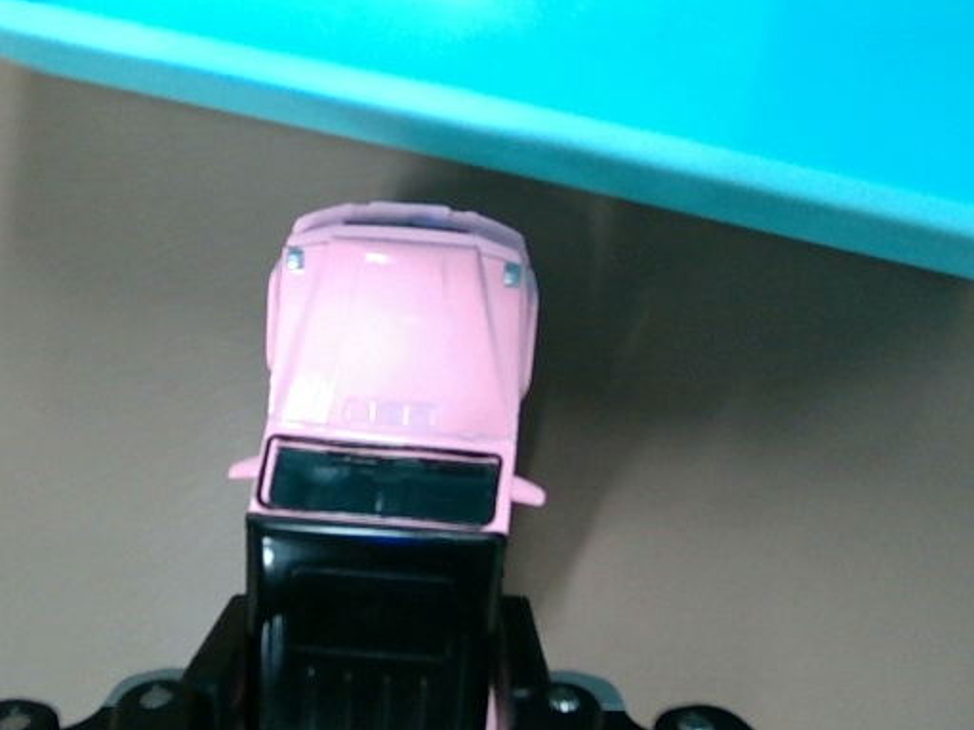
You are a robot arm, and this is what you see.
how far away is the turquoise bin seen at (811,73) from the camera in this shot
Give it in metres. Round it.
Estimated at 0.18 metres.
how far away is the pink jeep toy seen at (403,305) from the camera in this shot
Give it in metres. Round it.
Estimated at 0.14 metres.
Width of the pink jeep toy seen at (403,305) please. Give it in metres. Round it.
I'd say 0.05 metres.
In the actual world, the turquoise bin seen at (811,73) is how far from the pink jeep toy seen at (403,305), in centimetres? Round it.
Best guess: 12 centimetres.
